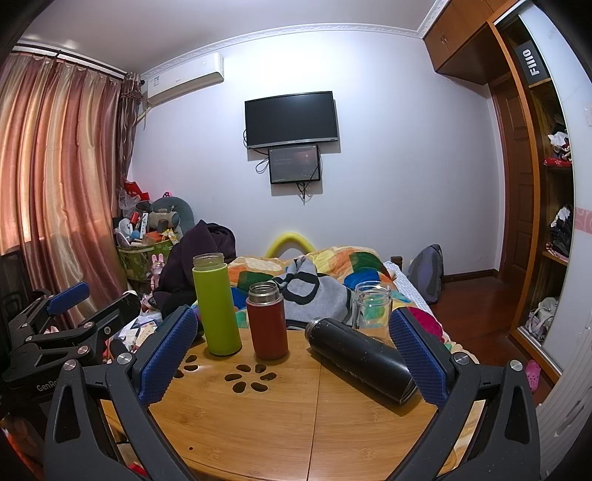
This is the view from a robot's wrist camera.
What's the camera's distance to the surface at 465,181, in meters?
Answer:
1.597
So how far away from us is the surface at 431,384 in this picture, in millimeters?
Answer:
66
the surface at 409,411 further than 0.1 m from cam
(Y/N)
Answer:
Y
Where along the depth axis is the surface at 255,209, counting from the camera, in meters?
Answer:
1.918
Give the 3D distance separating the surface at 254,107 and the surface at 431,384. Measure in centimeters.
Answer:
203.4
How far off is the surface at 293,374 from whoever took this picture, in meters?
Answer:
0.315
